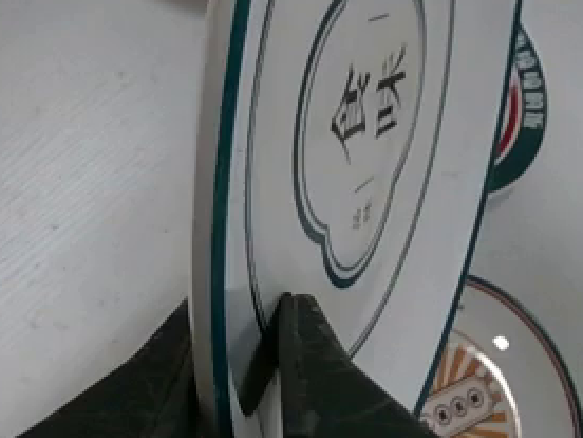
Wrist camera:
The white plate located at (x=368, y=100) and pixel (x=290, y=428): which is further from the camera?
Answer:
the white plate located at (x=368, y=100)
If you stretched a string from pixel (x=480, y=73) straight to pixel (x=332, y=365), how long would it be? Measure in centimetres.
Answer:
15.4 centimeters
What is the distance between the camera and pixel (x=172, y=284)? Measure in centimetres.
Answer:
42.2 centimeters
